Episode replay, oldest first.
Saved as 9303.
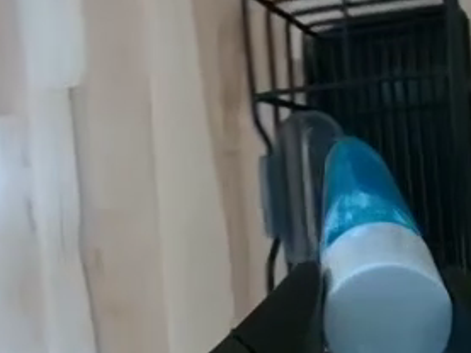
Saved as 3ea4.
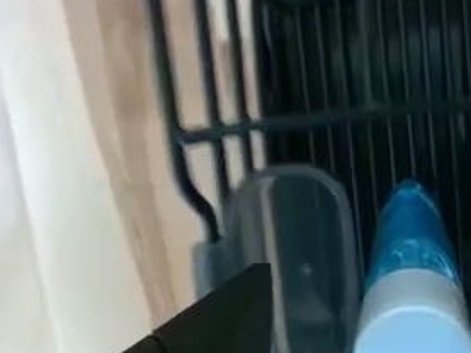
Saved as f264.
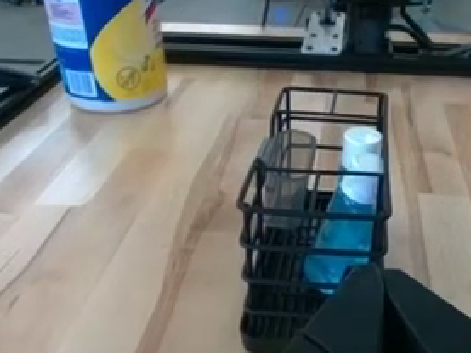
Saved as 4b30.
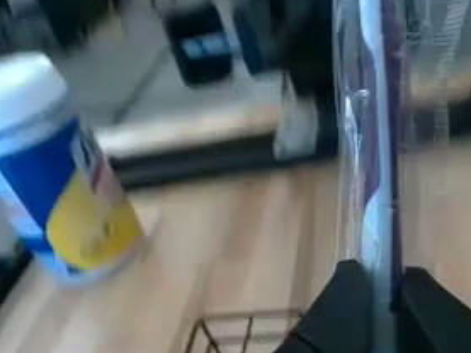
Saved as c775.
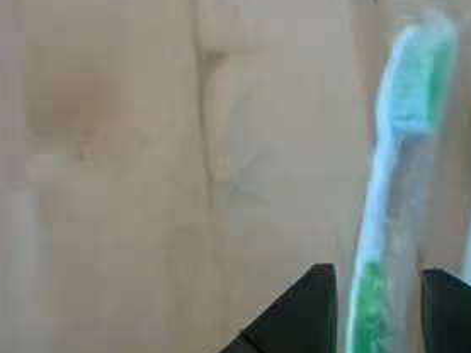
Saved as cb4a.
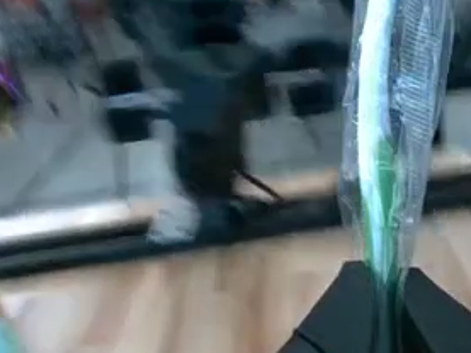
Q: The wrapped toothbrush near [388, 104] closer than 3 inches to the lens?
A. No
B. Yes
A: A
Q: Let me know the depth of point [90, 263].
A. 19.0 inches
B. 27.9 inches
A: B
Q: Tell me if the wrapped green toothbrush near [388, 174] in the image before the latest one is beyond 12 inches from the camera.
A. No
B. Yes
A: A
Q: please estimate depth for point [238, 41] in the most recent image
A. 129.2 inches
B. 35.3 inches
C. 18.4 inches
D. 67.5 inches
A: C
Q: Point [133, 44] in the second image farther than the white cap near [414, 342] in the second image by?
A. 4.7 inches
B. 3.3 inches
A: A
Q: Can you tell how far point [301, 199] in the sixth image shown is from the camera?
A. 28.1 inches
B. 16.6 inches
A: A
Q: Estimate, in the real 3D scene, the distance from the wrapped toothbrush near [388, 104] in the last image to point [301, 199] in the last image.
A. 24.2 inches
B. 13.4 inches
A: A
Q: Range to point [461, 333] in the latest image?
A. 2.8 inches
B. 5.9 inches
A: A
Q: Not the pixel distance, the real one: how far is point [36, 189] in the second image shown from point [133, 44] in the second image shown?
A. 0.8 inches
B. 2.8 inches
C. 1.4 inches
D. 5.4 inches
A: B
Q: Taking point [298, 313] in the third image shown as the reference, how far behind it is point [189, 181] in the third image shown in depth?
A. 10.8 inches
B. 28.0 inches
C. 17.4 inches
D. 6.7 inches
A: D
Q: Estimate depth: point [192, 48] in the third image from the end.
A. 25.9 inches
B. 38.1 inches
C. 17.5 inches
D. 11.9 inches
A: C
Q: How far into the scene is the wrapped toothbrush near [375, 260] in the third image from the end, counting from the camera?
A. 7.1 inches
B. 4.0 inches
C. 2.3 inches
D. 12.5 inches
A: B
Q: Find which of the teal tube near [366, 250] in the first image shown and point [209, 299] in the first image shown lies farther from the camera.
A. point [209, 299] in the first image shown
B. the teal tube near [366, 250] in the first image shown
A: A
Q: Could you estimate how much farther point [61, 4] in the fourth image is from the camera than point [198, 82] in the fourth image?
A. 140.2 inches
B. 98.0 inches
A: A
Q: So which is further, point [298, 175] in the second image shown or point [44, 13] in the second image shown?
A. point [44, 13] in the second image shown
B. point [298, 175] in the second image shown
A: A
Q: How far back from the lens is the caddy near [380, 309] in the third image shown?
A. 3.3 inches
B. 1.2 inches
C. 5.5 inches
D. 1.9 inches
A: A
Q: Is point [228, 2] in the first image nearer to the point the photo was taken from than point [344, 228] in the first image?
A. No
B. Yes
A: A
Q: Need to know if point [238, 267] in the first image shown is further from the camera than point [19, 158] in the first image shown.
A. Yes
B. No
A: B
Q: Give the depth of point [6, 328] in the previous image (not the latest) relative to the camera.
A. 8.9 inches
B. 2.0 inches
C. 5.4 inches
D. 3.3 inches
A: C
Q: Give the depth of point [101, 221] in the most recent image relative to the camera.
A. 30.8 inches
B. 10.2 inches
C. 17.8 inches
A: A
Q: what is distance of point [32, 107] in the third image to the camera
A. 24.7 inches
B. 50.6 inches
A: A
